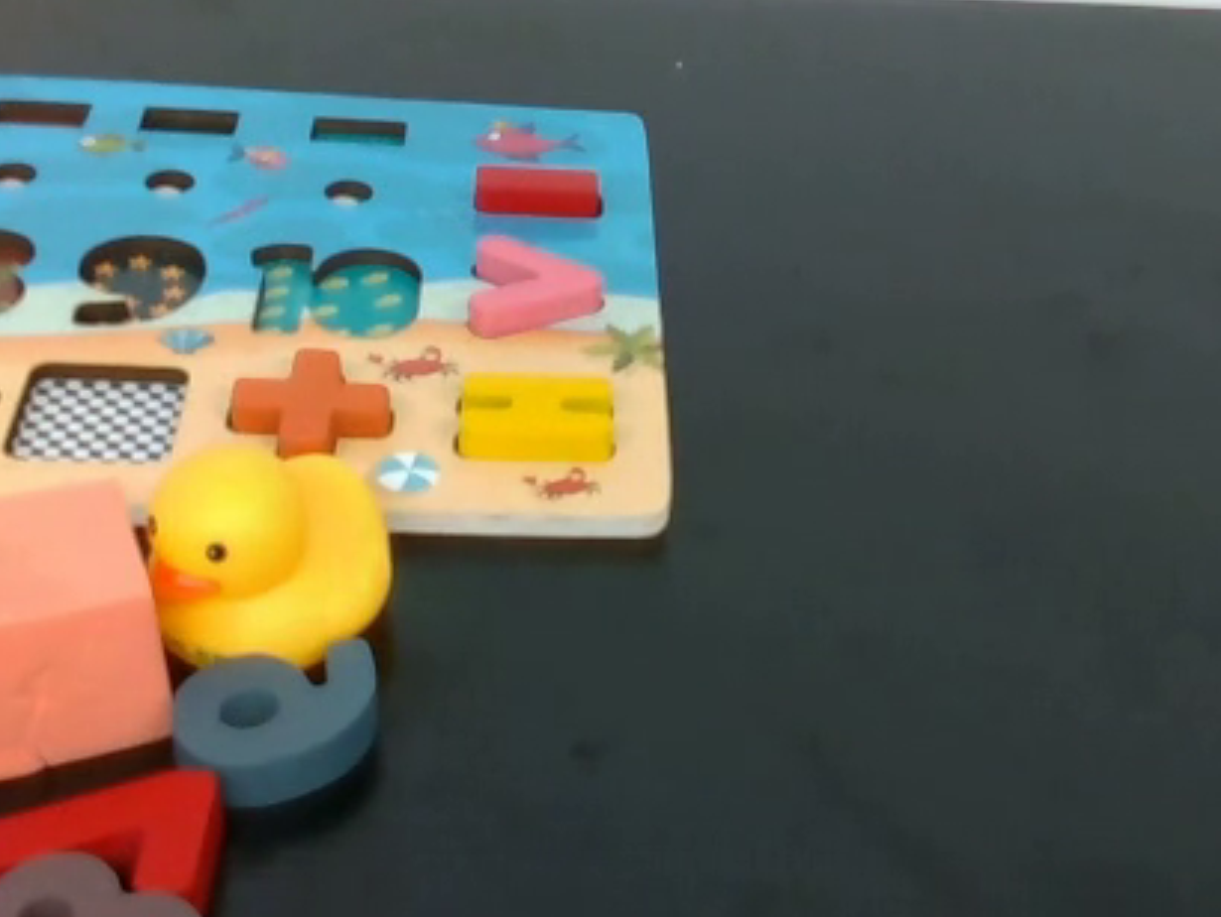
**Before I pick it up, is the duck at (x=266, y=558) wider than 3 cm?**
yep

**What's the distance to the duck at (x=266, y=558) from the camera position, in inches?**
11.7 in

